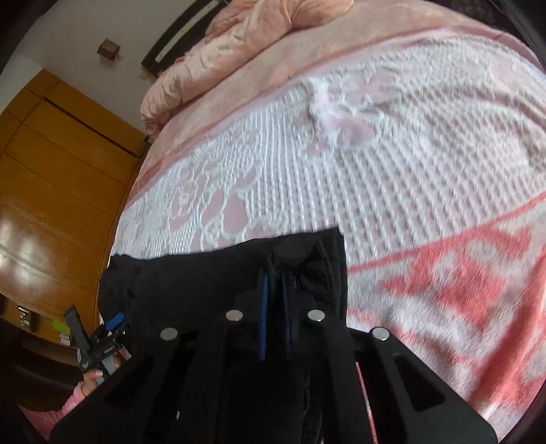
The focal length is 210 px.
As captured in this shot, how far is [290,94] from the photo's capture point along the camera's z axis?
1.007ft

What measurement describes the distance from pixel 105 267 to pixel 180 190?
6.225 ft

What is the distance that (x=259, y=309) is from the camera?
0.085m

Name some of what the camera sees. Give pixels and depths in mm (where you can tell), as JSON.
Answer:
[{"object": "pants", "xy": [307, 266]}, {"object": "white-and-pink patterned blanket", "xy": [375, 170], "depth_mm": 170}]

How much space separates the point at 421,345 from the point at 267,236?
176 mm

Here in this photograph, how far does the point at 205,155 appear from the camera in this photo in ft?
1.348

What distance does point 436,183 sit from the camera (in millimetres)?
128

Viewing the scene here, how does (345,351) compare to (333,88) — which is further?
(333,88)

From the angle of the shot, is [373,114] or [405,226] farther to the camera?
[373,114]

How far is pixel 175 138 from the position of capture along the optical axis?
0.716 m

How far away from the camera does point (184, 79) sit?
0.716 metres

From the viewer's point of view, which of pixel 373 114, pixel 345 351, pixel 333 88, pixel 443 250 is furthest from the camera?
pixel 333 88

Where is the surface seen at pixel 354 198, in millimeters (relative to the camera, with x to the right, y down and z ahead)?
(71, -23, 174)

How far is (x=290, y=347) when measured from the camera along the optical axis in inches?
2.66

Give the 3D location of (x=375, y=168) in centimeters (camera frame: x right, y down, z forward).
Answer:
(9.3, -5.1, 17.0)

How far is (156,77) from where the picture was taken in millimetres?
1439

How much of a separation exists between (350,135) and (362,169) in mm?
51

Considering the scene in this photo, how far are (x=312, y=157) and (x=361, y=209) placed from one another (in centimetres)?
9.0
